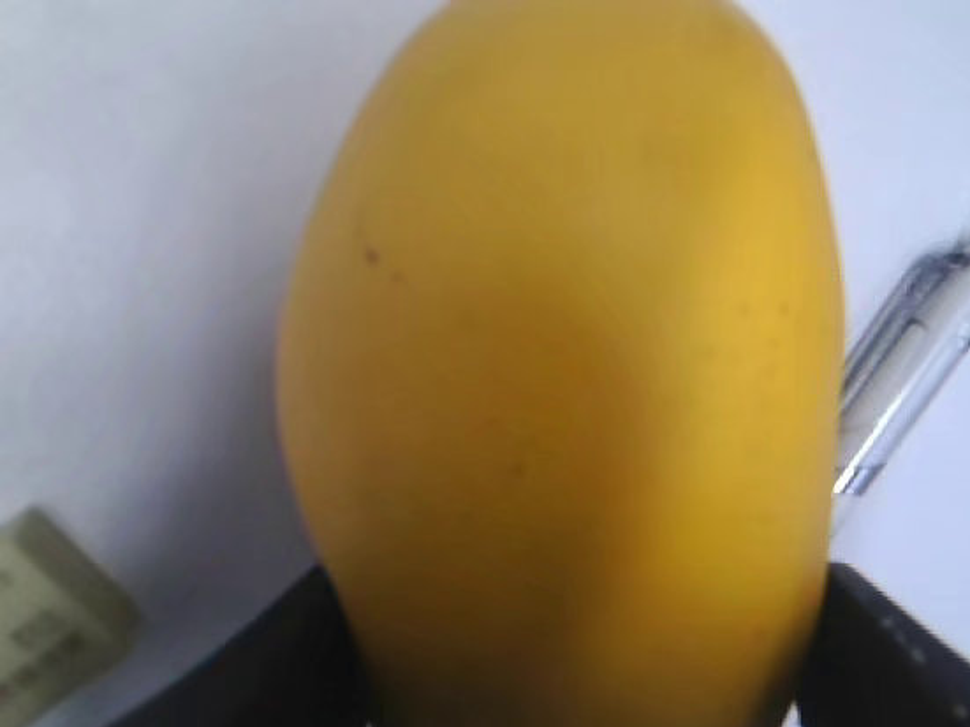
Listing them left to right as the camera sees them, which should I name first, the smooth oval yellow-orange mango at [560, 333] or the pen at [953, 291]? the smooth oval yellow-orange mango
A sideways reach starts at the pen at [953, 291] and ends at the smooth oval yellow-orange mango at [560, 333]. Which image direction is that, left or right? left
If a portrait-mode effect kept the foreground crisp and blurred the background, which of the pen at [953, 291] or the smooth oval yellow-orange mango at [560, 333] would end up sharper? the smooth oval yellow-orange mango
